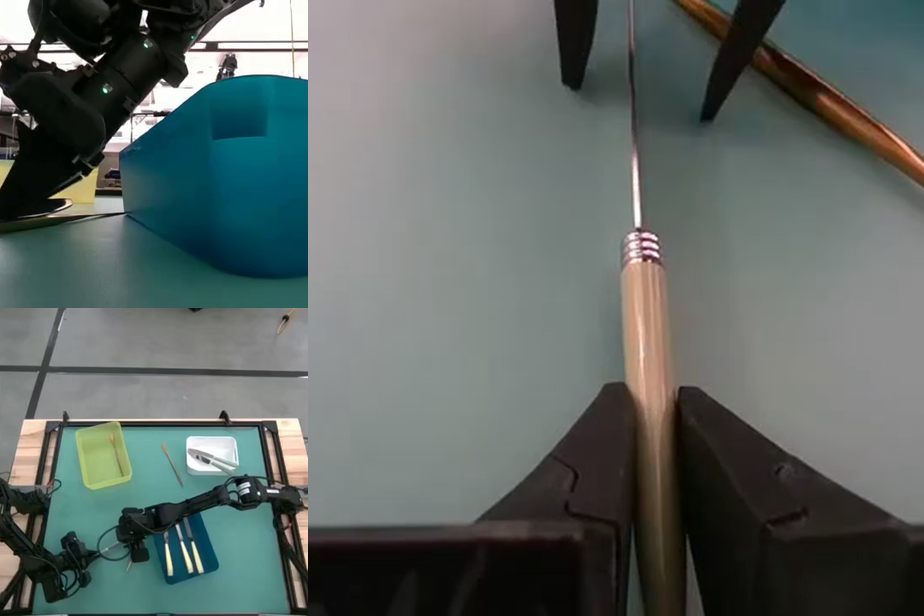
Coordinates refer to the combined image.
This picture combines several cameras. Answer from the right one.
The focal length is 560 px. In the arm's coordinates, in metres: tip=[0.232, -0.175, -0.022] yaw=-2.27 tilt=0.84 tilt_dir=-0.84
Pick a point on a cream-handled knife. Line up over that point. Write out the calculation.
Cream-handled knife: pixel (645, 308)
Going straight down, the gripper lands at: (653, 409)
Gap right in the image ≈ -0.001 m
Gap up in the image ≈ 0.019 m
Image right, in the arm's axes = (cos(yaw), sin(yaw)) = (cos(-2.27), sin(-2.27)) = (-0.644, -0.765)
Image up, in the arm's axes = (-sin(yaw), cos(yaw)) = (0.765, -0.644)
Move = gap right × image right + gap up × image up = -0.001 × (-0.644, -0.765) + 0.019 × (0.765, -0.644) = (0.015, -0.011) m
New position = tip + move = (0.232, -0.175) + (0.015, -0.011) = (0.247, -0.186) m
Distance to move = √(0.015² + (-0.011)²) = 0.019 m
Lined up already (within 0.02 m)? 0.019 < 0.02, so yes
